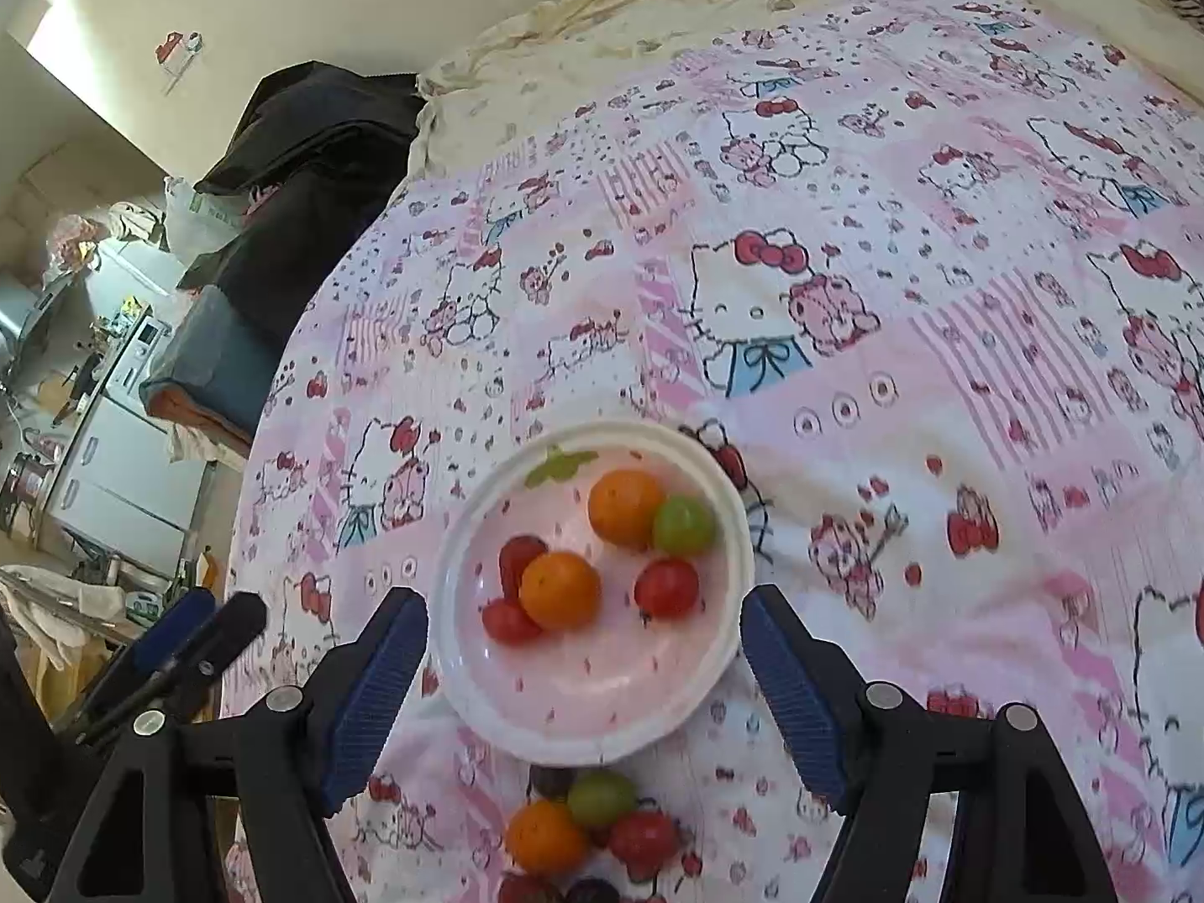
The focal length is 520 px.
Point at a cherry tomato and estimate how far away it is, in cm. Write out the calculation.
Pixel: (667, 588)
Endpoints: (633, 588), (698, 588)
Size in pixels = 698 - 633 = 65 px
Actual size ≈ 3.2 cm
Distance from the camera = focal length × actual size / size in pixels = 520 × 3.2 / 65 = 25.6 cm
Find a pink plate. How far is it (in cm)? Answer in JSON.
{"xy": [592, 694], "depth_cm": 25.9}
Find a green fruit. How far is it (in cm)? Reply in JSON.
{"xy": [602, 796], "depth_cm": 20.6}
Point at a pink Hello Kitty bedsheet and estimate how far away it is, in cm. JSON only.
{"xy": [933, 265], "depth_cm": 23.7}
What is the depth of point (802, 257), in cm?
29.3
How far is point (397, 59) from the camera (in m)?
1.074
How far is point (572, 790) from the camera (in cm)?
21.4
